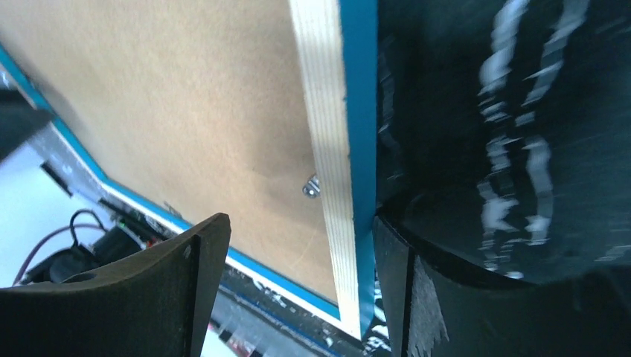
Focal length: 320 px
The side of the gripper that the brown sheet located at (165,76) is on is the left.
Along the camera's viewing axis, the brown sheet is seventeen centimetres out.
